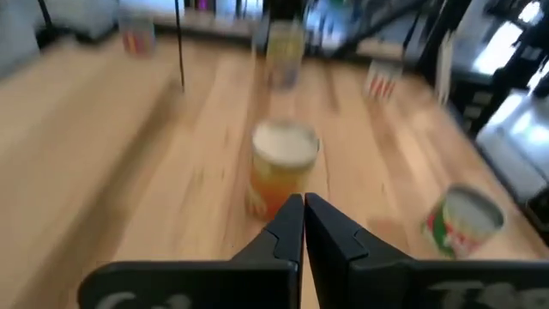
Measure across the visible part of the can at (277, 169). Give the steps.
True size ≈ 5.4 cm
Endpoints: (252, 167), (309, 173)
Size in the image = √((309 − 252)² + (173 − 167)²) = 57 px
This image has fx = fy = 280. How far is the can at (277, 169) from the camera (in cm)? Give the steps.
Distance = focal length × true size / size in the image = 280 × 5.4 / 57 = 26.5 cm
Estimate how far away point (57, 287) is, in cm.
22.9
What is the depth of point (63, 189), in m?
0.249
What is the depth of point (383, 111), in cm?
53.0
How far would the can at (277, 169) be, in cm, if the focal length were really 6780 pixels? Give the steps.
Distance = focal length × true size / size in the image = 6780 × 5.4 / 57 = 642.3 cm
